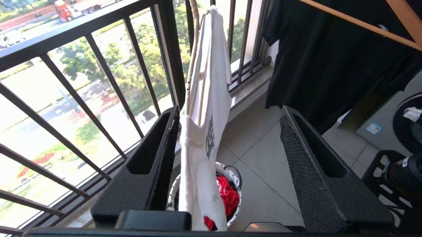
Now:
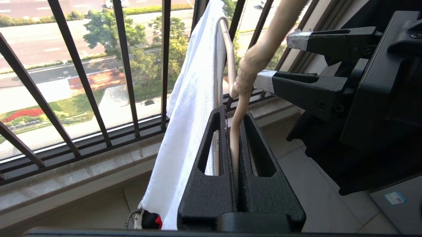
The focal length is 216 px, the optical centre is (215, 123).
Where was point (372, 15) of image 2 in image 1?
[282, 10]
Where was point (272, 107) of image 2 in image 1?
[251, 88]
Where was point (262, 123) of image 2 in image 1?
[246, 104]
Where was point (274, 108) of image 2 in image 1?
[253, 88]
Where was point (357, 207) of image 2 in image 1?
[348, 146]
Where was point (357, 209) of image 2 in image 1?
[348, 147]
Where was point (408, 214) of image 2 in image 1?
[387, 138]
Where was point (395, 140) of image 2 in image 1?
[333, 90]
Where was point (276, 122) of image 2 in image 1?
[258, 99]
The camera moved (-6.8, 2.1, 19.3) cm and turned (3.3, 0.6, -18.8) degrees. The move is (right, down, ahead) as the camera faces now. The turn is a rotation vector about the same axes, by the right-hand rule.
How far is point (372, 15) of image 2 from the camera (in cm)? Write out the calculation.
Match in image 1: (282, 10)
Lens distortion: small
Corrected for the turn = (282, 10) rotated by (-3.3, -0.6, 18.8) degrees = (308, 52)
Parallax in x = 308 - 372 = -64 px
Pixels from centre = 308 - 215 = 93 px
Depth = (focal length * move right - pixels from centre * move ahead) / parallax = (216 * (-6.8) - 93 * 19.3) / (-64) = (-1468.8 - 1794.9) / (-64) = -3263.7 / (-64) = 51.0 cm
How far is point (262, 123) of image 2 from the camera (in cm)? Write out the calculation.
Match in image 1: (246, 104)
Lens distortion: small
Corrected for the turn = (246, 104) rotated by (-3.3, -0.6, 18.8) degrees = (246, 127)
Parallax in x = 246 - 262 = -16 px
Pixels from centre = 246 - 215 = 31 px
Depth = (focal length * move right - pixels from centre * move ahead) / parallax = (216 * (-6.8) - 31 * 19.3) / (-16) = (-1468.8 - 598.3) / (-16) = -2067.1 / (-16) = 129.2 cm
